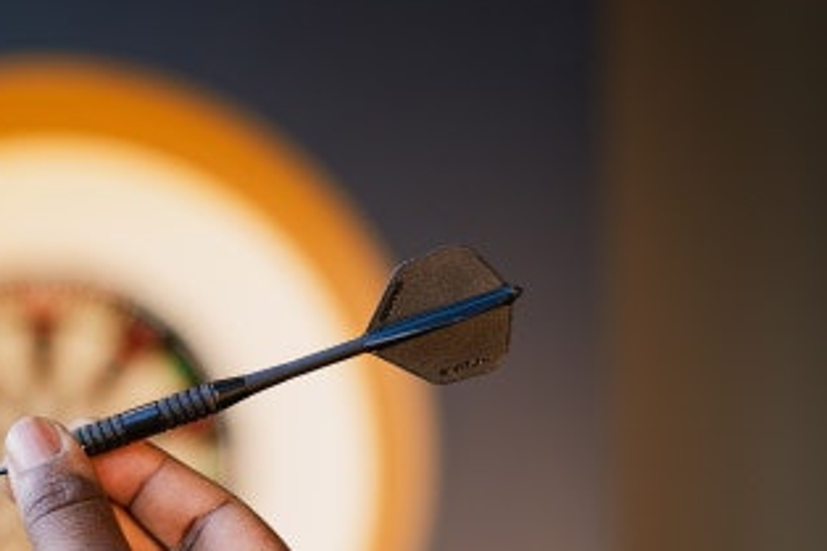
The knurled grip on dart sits 70.5 centimeters from the camera.
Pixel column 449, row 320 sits 71.3 centimeters from the camera.
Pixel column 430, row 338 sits 71.4 centimeters from the camera.
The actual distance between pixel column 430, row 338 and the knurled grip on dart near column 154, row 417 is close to 7.7 centimeters.
